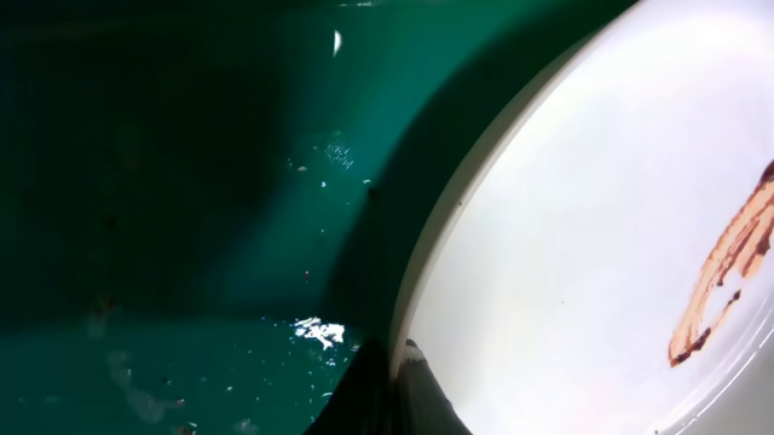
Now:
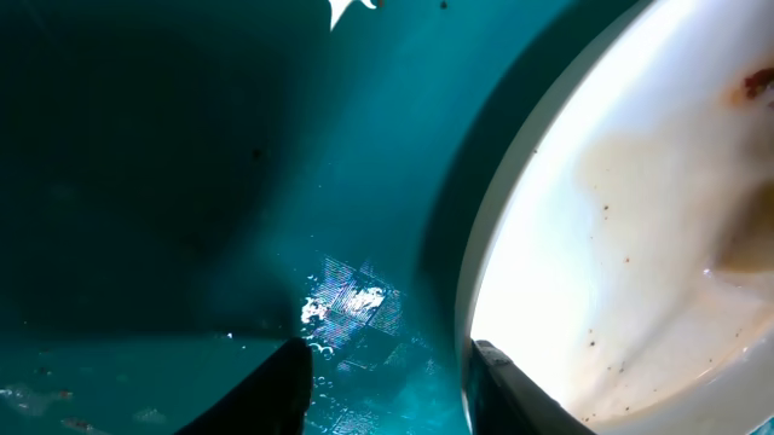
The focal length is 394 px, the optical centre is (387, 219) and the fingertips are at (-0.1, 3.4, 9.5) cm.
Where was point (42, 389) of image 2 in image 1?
[162, 397]
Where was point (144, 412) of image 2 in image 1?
[241, 422]
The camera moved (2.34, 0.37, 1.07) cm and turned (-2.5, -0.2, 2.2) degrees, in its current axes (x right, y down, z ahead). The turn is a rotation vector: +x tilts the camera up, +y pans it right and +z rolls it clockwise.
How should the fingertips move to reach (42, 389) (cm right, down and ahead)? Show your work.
Match in image 1: (162, 397)
Lens distortion: small
Corrected for the turn = (162, 397) rotated by (2.5, 0.2, -2.2) degrees = (175, 385)
Shift in x = 175 - 42 = 133 px
Pixels from centre = 175 - 387 = -212 px
Depth = (focal length * move right - pixels from centre * move ahead) / shift = (394 * 2.34 - (-212) * 1.07) / 133 = (921.96 - (-226.84)) / 133 = 1148.8 / 133 = 8.6 cm
Right of the camera = (x - centre x) * depth / focal length = (42 - 387) * 8.6 / 394 = -7.5 cm
Down from the camera = (y - centre y) * depth / focal length = (389 - 219) * 8.6 / 394 = 3.7 cm
Offset = (right, down, depth) - fingertips = (-7.5, 3.7, 8.6) - (-0.1, 3.4, 9.5) = (-7.4, 0.3, -0.9) cm
Between the fingers? no
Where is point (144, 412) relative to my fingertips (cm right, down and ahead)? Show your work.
Match in image 1: (241, 422)
Lens distortion: small
Corrected for the turn = (241, 422) rotated by (2.5, 0.2, -2.2) degrees = (253, 406)
Shift in x = 253 - 144 = 109 px
Pixels from centre = 253 - 387 = -134 px
Depth = (focal length * move right - pixels from centre * move ahead) / shift = (394 * 2.34 - (-134) * 1.07) / 109 = (921.96 - (-143.38)) / 109 = 1065.34 / 109 = 9.8 cm
Right of the camera = (x - centre x) * depth / focal length = (144 - 387) * 9.8 / 394 = -6.0 cm
Down from the camera = (y - centre y) * depth / focal length = (412 - 219) * 9.8 / 394 = 4.8 cm
Offset = (right, down, depth) - fingertips = (-6.0, 4.8, 9.8) - (-0.1, 3.4, 9.5) = (-5.9, 1.4, 0.3) cm
Between the fingers? no
